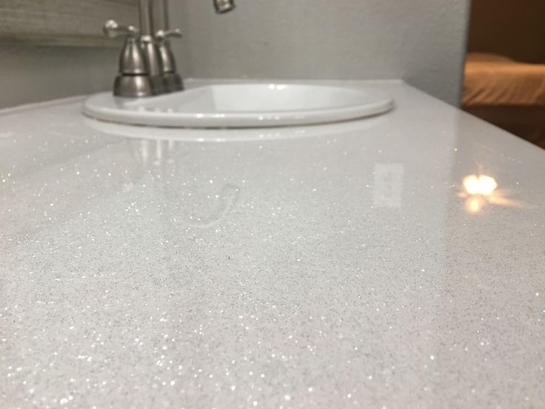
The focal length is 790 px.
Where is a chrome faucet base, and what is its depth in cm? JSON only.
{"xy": [133, 85], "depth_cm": 118.2}
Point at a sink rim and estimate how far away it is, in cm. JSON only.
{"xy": [235, 118], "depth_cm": 96.6}
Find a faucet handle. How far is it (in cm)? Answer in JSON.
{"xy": [119, 30], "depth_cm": 116.8}
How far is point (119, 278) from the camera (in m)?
0.61
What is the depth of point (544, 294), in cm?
59.1
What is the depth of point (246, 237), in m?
0.65
